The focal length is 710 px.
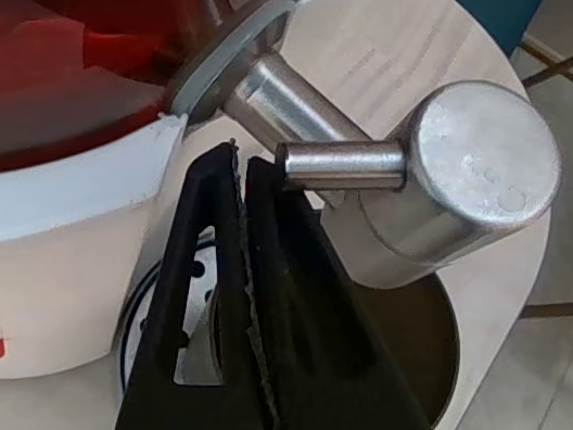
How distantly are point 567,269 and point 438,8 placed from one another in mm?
922

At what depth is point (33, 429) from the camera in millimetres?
325

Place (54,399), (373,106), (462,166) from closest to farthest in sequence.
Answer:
(462,166) → (54,399) → (373,106)

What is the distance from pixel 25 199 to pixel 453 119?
7.5 centimetres

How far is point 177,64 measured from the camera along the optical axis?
0.134m

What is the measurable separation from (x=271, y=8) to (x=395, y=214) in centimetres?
4.8

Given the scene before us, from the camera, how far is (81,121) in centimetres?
12.9

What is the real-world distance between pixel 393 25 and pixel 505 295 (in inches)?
7.32

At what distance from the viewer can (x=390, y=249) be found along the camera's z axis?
0.131 meters

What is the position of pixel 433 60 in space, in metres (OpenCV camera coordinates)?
(0.093, -0.100, 0.478)

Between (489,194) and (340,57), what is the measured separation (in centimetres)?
35.6

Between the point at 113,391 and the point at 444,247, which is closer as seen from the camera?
the point at 444,247

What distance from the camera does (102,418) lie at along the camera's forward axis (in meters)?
0.336

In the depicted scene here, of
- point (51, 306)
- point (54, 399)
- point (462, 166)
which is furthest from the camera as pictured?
point (54, 399)

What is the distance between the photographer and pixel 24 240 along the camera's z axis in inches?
4.93

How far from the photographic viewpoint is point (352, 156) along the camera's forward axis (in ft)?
0.377

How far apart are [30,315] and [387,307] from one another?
112mm

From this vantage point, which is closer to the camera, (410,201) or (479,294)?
(410,201)

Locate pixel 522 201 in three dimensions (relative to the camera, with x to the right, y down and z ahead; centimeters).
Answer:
(3.6, -0.2, 11.8)

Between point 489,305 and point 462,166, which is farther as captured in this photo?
point 489,305

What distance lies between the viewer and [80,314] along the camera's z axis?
0.215 m

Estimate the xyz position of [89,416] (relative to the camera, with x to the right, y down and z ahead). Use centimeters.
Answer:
(-9.6, 9.8, 33.5)

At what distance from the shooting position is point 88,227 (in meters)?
0.133
